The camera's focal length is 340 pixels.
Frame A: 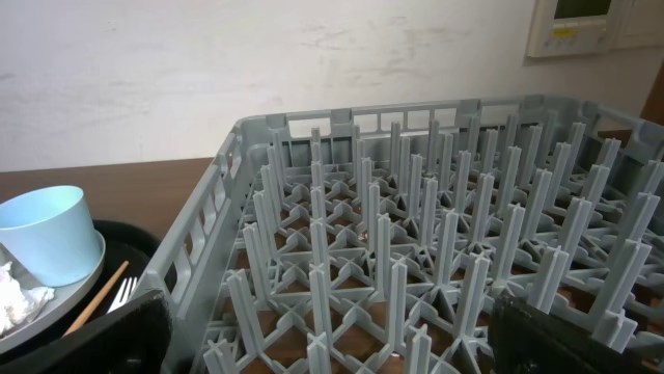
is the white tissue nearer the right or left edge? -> left
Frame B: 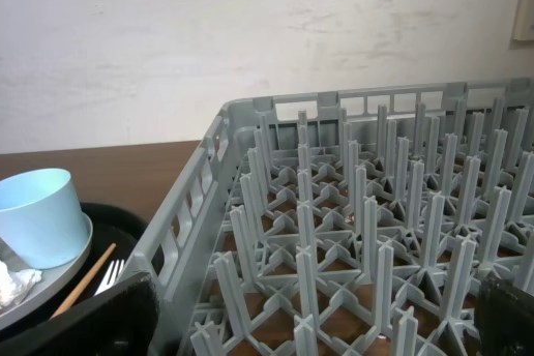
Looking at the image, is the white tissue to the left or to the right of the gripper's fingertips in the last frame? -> left
